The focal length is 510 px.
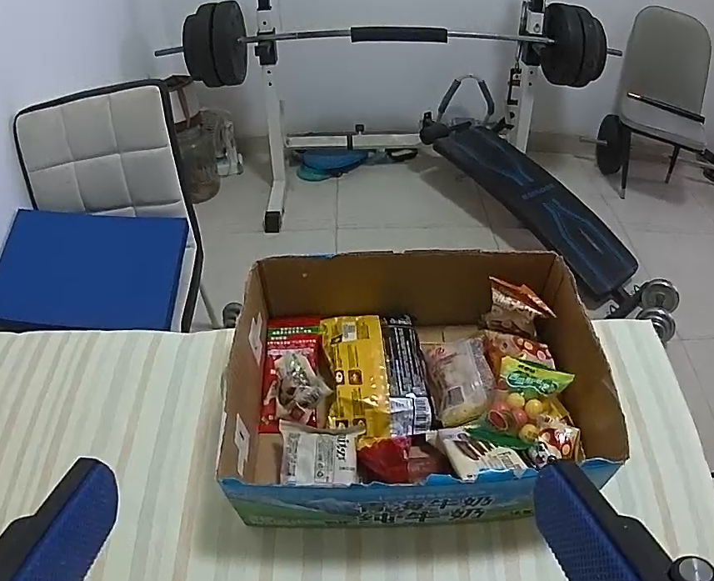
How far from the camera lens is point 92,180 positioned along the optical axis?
41.25 inches

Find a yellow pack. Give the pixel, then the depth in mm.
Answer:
(356,368), 504 mm

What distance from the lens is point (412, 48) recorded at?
1.895 metres

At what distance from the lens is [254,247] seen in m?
1.824

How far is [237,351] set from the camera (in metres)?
0.452

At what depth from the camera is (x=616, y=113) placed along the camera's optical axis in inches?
82.89

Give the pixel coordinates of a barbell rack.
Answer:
(396, 35)

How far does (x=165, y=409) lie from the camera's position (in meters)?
0.522

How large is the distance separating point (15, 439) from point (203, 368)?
0.250m

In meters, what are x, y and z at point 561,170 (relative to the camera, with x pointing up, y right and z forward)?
(0.550, 0.937, 2.171)

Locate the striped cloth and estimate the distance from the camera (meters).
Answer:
(3, 411), 0.507 meters

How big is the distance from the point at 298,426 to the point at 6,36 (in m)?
1.083

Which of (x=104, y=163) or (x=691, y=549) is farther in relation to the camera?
(x=104, y=163)

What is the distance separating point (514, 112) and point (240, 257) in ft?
4.180

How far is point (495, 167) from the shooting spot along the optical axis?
5.916 ft

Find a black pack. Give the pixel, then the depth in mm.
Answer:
[402,368], 509 mm

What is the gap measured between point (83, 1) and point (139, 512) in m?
1.414

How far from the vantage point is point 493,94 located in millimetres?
2021

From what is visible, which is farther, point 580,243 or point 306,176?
point 306,176

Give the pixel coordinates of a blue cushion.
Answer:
[84, 270]

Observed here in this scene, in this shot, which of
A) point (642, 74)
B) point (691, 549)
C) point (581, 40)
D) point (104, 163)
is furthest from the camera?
point (642, 74)

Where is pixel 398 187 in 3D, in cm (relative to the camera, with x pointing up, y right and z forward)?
(42.1, 17.4, 207.6)

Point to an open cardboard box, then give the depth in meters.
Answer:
(593,348), 0.442 meters
